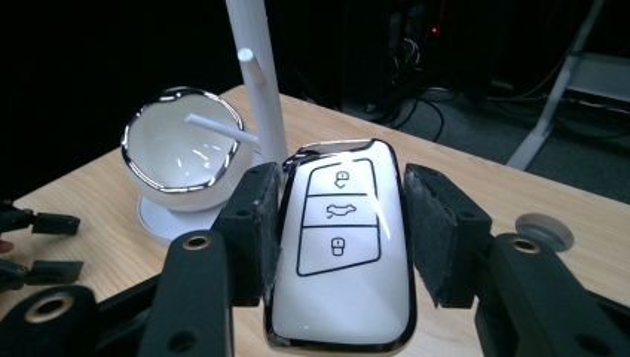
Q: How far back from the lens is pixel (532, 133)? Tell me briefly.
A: Estimated at 1.401 m.
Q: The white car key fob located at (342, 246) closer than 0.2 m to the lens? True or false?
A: True.
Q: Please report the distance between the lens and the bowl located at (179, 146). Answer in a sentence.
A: It's 0.378 m away.
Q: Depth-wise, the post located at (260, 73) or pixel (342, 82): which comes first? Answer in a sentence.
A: The post located at (260, 73) is the nearer one.
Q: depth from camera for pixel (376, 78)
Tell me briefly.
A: Maybe 1.521 m.
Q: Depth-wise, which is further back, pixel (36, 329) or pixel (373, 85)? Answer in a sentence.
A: Pixel (373, 85) is deeper.
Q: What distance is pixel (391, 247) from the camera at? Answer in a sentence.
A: Its depth is about 0.089 m.
